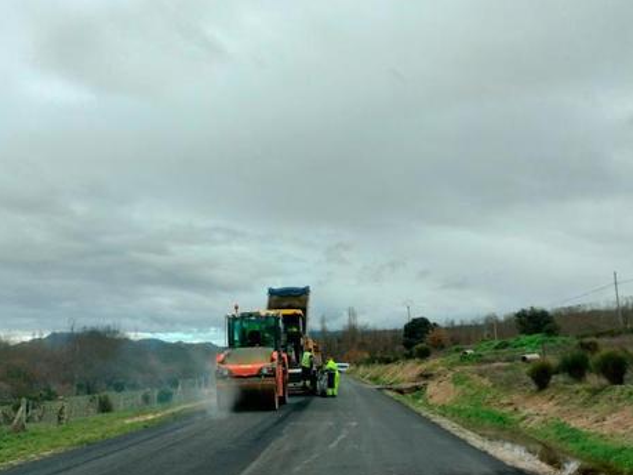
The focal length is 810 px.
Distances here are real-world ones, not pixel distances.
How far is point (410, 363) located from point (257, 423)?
5252cm

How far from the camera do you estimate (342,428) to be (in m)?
22.1

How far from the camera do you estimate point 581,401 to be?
77.3 ft

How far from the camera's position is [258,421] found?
83.6ft

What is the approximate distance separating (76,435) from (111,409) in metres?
18.2

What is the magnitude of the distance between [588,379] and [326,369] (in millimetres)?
16217

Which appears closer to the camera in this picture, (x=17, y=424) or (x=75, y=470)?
(x=75, y=470)

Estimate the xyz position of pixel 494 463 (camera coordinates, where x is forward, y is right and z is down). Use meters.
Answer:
(14.45, 3.17, 4.02)

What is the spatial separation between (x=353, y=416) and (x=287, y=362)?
9.49 meters

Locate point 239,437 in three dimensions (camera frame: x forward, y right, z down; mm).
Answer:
(20509, -1941, 5020)

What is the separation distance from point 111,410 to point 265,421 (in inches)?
717

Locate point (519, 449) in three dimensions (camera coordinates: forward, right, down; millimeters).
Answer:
(17622, 4409, 4607)

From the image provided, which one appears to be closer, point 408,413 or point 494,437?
point 494,437

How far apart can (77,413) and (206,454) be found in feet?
75.4

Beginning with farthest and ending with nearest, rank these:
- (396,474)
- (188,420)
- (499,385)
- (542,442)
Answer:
1. (499,385)
2. (188,420)
3. (542,442)
4. (396,474)

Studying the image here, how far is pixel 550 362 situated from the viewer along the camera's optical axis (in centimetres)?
3132

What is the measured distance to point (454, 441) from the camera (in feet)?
61.4

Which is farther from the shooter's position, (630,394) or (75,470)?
(630,394)

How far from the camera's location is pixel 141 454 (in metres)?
17.1

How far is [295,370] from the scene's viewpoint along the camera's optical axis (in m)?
38.7

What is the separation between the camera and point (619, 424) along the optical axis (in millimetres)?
18936

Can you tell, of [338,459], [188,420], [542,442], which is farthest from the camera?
[188,420]

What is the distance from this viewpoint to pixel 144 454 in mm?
17126
